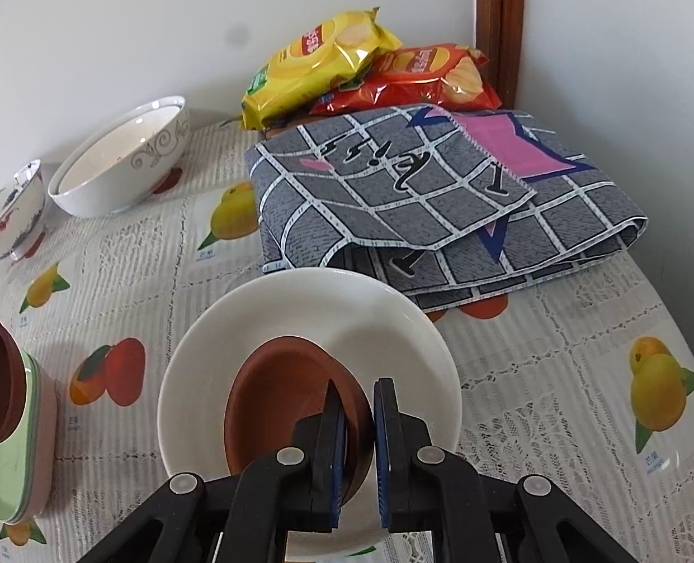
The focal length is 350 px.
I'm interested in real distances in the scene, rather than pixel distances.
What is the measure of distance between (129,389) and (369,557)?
7.21 inches

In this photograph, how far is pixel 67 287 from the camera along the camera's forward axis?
263 millimetres

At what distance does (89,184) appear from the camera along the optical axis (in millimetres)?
252

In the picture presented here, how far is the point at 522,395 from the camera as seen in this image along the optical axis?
16.3 cm

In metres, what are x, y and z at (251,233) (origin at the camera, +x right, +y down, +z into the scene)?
(-0.076, -0.039, 0.268)

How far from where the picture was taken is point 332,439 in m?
0.083

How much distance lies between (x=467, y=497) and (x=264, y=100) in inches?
14.65

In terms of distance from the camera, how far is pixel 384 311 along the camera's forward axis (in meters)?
0.146

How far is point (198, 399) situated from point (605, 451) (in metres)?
0.213

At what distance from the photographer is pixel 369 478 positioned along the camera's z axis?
12.6 centimetres

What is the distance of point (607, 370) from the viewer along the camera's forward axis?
0.161 metres

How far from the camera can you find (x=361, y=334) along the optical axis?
153 mm

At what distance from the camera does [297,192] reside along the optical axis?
0.195m

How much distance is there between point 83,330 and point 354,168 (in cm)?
26.2

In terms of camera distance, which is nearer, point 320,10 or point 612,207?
point 612,207

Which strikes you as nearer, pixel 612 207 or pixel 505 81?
pixel 612 207

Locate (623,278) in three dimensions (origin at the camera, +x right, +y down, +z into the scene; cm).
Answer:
(20.4, -0.5, 19.5)

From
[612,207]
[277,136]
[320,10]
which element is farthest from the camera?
[320,10]

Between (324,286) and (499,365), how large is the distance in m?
0.107

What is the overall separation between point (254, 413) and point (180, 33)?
0.474m

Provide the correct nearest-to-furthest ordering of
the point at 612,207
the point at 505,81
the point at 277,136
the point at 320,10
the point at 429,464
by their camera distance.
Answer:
the point at 429,464
the point at 612,207
the point at 277,136
the point at 320,10
the point at 505,81

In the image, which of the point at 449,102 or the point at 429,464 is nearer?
the point at 429,464

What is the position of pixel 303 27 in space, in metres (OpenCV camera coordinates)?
(-0.062, -0.348, 0.373)
